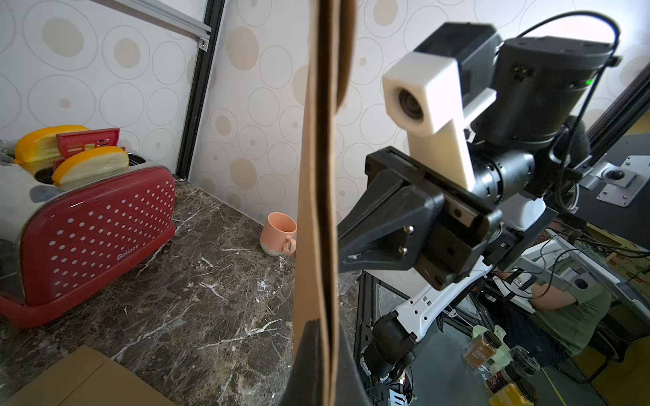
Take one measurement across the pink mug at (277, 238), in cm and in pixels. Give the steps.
Physical size ≈ 11.9 cm
Opposite edges: (277, 255), (279, 212)
Size in pixels = √((279 - 277)² + (255 - 212)²) = 43 px
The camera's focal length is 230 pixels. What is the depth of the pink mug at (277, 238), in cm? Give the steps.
Distance from the camera = focal length · physical size / size in pixels = 230 · 11.9 / 43 = 63.7 cm
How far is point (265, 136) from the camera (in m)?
0.736
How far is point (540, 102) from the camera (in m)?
0.152
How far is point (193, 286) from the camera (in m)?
0.487
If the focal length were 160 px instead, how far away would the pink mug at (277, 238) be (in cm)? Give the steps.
Distance from the camera = focal length · physical size / size in pixels = 160 · 11.9 / 43 = 44.3 cm
